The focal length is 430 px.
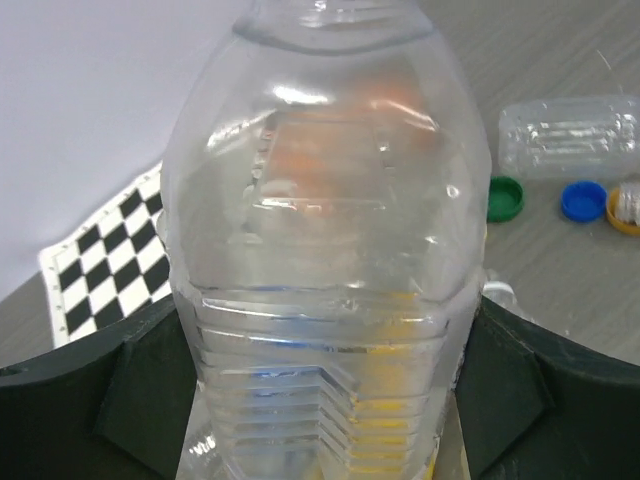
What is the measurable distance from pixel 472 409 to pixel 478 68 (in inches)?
16.80

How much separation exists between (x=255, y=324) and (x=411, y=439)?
2.28 inches

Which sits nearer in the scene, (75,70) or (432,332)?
(432,332)

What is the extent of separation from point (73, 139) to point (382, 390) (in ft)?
1.845

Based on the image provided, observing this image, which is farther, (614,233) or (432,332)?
(614,233)

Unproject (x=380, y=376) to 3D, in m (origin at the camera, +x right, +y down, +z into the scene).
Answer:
(0.016, 0.035, 0.110)

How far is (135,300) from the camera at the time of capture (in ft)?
1.583

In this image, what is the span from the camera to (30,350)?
514 millimetres

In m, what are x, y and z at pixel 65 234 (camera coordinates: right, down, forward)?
(-0.356, -0.008, 0.611)

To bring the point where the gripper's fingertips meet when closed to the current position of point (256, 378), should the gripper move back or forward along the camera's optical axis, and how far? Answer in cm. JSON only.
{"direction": "back", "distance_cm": 3.5}

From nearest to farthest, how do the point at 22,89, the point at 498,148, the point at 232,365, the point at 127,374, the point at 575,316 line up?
1. the point at 127,374
2. the point at 232,365
3. the point at 575,316
4. the point at 498,148
5. the point at 22,89

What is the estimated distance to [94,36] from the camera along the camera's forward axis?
0.486 m

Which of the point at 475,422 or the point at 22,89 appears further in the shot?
the point at 22,89

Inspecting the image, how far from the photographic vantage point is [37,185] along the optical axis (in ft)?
1.822

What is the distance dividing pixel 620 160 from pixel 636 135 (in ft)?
0.062

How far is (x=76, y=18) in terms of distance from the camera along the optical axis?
46.9 centimetres

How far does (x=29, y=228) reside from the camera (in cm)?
58.3

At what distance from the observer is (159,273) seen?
0.489m

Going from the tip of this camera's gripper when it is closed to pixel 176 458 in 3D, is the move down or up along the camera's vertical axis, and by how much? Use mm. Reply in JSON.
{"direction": "down", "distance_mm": 43}

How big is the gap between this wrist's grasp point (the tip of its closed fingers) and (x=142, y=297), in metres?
0.387

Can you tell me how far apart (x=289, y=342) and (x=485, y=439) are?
0.055m

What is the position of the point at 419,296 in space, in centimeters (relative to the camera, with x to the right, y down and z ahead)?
(2.4, 1.4, 10.3)

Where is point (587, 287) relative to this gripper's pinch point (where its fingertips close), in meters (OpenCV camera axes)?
(0.190, 0.015, 0.151)

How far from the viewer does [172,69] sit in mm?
546

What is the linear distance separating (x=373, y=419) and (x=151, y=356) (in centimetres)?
6.0

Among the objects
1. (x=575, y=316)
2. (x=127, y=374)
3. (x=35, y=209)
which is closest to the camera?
(x=127, y=374)

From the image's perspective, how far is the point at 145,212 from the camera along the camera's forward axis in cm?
56.0
